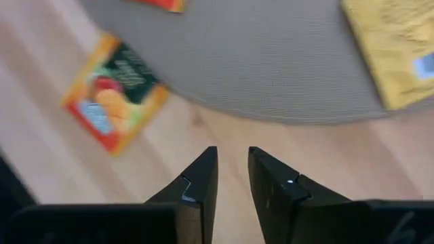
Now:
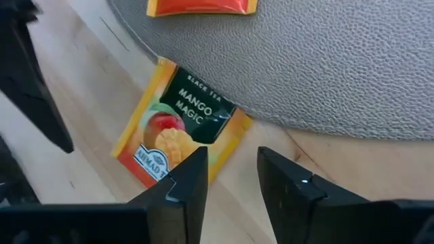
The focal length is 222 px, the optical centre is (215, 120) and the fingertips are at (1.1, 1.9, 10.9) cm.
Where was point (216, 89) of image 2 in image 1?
[144, 64]
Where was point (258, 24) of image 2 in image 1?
[183, 21]
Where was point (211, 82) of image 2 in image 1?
[141, 57]
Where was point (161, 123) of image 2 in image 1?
[102, 83]
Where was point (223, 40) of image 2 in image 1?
[154, 27]
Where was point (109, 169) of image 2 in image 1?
[56, 114]
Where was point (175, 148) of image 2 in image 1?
[112, 105]
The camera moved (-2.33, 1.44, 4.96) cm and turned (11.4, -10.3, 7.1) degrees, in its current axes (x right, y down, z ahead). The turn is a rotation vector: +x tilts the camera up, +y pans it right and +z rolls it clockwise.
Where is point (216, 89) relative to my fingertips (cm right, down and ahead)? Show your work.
Same point in image 1: (144, 64)
Lens distortion: small
With the camera's turn undone = (144, 64) rotated by (-11.4, 10.3, -7.1) degrees = (184, 117)
Parallax in x = 184 - 216 = -32 px
Pixels from centre = 184 - 215 = -31 px
Depth = (focal length · move right - pixels from centre · move ahead) / parallax = (222 · (-2.33) - (-31) · 4.96) / (-32) = (-517.26 - (-153.76)) / (-32) = -363.5 / (-32) = 11.4 cm
Right of the camera = (x - centre x) · depth / focal length = (216 - 215) · 11.4 / 222 = 0.1 cm
Down from the camera = (y - centre y) · depth / focal length = (89 - 120) · 11.4 / 222 = -1.6 cm
Offset = (right, down, depth) - fingertips = (0.1, -1.6, 11.4) - (1.1, 1.9, 10.9) = (-1.0, -3.5, 0.5) cm
If I closed now, would that point be between the fingertips? no
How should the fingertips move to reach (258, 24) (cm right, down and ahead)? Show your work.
Same point in image 1: (183, 21)
Lens distortion: small
With the camera's turn undone = (183, 21) rotated by (-11.4, 10.3, -7.1) degrees = (215, 73)
Parallax in y = 73 - 24 = 49 px
Pixels from centre = 73 - 120 = -47 px
Depth = (focal length · move down - pixels from centre · move ahead) / parallax = (222 · 1.44 - (-47) · 4.96) / 49 = (319.68 - (-233.12)) / 49 = 552.8 / 49 = 11.3 cm
Right of the camera = (x - centre x) · depth / focal length = (258 - 215) · 11.3 / 222 = 2.2 cm
Down from the camera = (y - centre y) · depth / focal length = (24 - 120) · 11.3 / 222 = -4.9 cm
Offset = (right, down, depth) - fingertips = (2.2, -4.9, 11.3) - (1.1, 1.9, 10.9) = (1.1, -6.8, 0.4) cm
If I closed now, would that point be between the fingertips? no
